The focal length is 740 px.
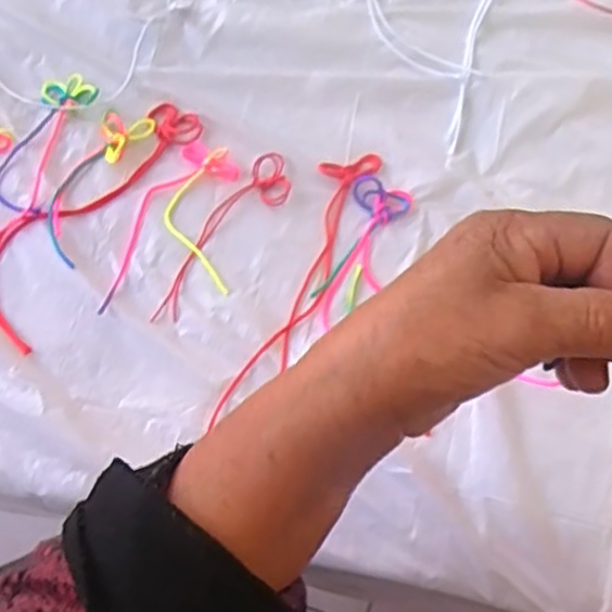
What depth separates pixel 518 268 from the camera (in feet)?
0.831

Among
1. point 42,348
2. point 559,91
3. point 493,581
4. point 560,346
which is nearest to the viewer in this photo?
point 560,346

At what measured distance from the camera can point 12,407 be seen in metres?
0.419

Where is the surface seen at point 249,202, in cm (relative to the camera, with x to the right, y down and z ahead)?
(-3.7, -6.6, 47.3)

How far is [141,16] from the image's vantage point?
20.51 inches

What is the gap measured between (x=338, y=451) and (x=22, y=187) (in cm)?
32.4

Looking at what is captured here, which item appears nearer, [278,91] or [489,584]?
[489,584]

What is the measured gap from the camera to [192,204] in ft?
1.552

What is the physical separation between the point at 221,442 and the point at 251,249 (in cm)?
21.3

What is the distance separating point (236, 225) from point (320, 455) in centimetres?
24.2

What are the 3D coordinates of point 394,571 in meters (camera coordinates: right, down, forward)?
(0.047, 0.141, 0.387)

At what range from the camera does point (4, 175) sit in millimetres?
484

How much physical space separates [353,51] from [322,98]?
0.040 m

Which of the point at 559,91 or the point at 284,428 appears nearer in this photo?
the point at 284,428

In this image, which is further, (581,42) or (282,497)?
(581,42)

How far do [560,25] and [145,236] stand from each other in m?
0.310

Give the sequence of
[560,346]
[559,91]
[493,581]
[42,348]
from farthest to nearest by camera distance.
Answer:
[559,91], [42,348], [493,581], [560,346]

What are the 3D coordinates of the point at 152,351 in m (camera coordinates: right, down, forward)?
(-0.092, 0.027, 0.437)

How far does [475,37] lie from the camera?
0.504 metres

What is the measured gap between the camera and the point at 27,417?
414 mm

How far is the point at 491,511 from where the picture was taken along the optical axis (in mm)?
397

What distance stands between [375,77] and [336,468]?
318mm

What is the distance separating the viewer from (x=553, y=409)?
41.4cm
